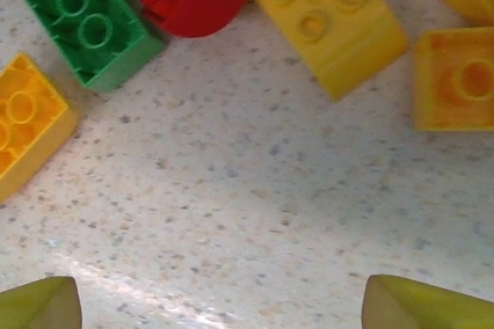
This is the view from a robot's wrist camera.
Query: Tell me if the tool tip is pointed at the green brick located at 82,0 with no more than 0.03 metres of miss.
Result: No
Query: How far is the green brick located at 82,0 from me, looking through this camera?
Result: It's about 0.179 metres away.
